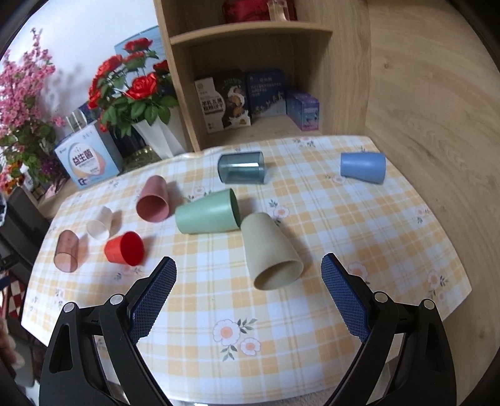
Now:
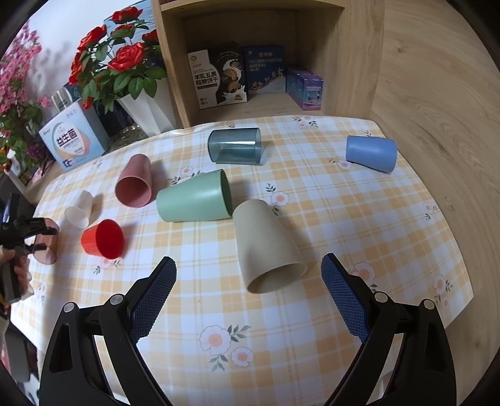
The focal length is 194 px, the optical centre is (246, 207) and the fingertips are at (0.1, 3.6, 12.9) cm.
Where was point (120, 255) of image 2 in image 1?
[141, 263]
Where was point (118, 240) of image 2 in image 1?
[140, 250]
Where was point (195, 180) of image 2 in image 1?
[207, 197]
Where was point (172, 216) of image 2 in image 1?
[189, 229]
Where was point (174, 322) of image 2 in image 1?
[190, 318]
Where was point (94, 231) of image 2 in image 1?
[116, 242]
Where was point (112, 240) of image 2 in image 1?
[134, 250]
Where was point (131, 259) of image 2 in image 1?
[150, 266]
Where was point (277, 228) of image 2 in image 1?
[278, 235]
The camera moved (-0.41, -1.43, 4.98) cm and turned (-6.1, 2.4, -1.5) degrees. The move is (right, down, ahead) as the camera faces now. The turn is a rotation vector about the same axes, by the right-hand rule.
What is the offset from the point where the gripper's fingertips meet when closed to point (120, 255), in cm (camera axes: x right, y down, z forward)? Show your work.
Match in image 1: (141, 263)
Lens distortion: noticeable, but triangulation still works here
Corrected for the turn = (141, 263) rotated by (6.1, -2.4, 1.5) degrees = (132, 239)
Parallax in y = 239 - 255 = -16 px
Pixels from centre = 239 - 207 = 32 px
Depth = (focal length · move down - pixels from centre · move ahead) / parallax = (194 · (-1.43) - 32 · 4.98) / (-16) = (-277.42 - 159.36) / (-16) = -436.78 / (-16) = 27.3 cm
Right of the camera ≈ -21.6 cm
Down from the camera ≈ 8.1 cm
From the fingertips = (right, down, depth) - fingertips = (-21.6, 8.1, 27.3) - (0.1, 3.6, 12.9) = (-21.7, 4.5, 14.4) cm
Between the fingers? no
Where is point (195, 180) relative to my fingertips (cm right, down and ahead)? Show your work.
Match in image 1: (207, 197)
Lens distortion: small
Corrected for the turn = (207, 197) rotated by (6.1, -2.4, 1.5) degrees = (199, 175)
Parallax in y = 175 - 180 = -5 px, too small to triangulate
Depth ≈ 26.4 cm
Right of the camera ≈ -7.3 cm
Down from the camera ≈ -3.9 cm
From the fingertips = (right, down, depth) - fingertips = (-7.3, -3.9, 26.4) - (0.1, 3.6, 12.9) = (-7.4, -7.5, 13.5) cm
Between the fingers? no
